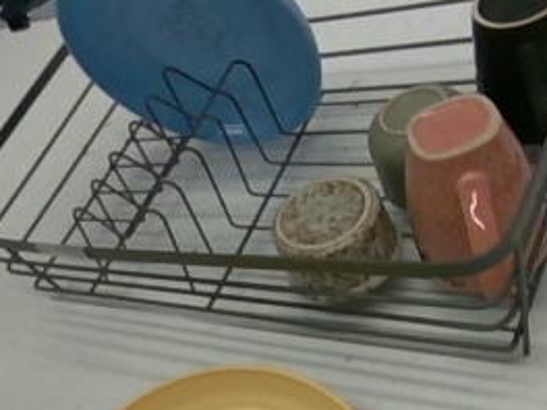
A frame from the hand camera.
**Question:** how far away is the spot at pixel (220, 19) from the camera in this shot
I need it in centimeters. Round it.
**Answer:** roughly 57 centimeters

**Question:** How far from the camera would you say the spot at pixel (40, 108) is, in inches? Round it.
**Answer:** roughly 34 inches

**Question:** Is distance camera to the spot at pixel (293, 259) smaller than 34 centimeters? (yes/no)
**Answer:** no

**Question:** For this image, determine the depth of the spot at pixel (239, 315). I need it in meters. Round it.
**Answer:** roughly 0.54 meters

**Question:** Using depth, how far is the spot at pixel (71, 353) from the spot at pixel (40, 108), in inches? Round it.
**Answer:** roughly 14 inches

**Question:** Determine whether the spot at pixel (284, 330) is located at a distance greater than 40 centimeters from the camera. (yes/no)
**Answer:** yes

